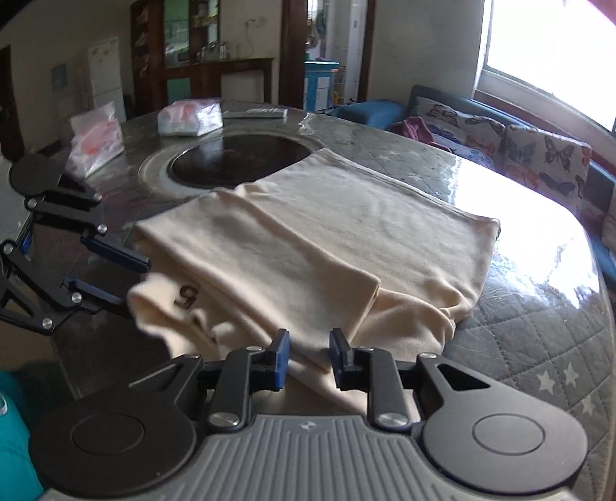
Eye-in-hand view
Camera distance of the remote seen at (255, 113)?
Depth: 0.609 metres.
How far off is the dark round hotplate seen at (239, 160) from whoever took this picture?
Looks like 0.421 metres.
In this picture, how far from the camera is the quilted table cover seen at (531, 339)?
I'd estimate 0.190 metres.
